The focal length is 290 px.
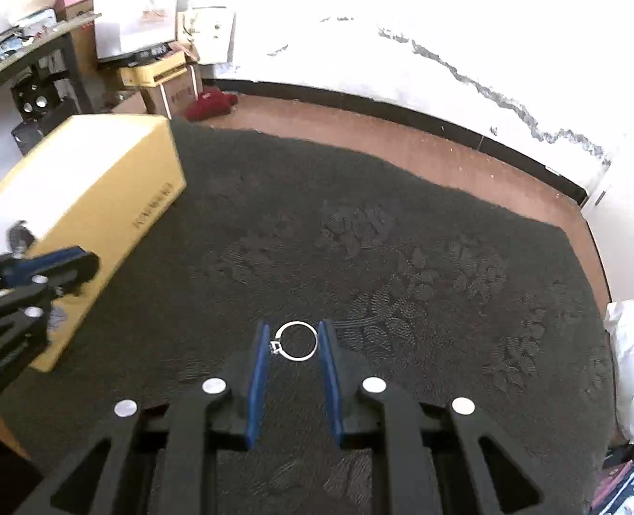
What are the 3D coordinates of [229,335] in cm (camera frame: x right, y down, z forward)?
(-7.8, 7.0, 24.8)

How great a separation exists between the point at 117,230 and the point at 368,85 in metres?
1.429

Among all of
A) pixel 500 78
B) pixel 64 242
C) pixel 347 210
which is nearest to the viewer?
pixel 64 242

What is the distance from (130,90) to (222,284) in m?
1.384

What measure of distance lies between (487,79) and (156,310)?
1.564m

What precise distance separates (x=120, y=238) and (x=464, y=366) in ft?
1.250

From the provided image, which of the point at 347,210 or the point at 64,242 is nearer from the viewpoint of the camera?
the point at 64,242

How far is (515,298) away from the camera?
0.297 m

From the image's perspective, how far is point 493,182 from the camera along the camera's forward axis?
120.0cm

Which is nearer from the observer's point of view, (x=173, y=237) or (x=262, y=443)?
(x=262, y=443)

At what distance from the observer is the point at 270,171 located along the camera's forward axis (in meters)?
0.389

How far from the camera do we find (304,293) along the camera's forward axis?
0.924ft

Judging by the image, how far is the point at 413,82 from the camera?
1.203 m

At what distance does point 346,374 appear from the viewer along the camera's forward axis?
0.290ft

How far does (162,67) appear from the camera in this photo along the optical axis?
3.242 ft

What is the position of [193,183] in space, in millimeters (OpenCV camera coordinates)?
(-167, -102, 365)

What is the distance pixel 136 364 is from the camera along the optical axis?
8.60 inches
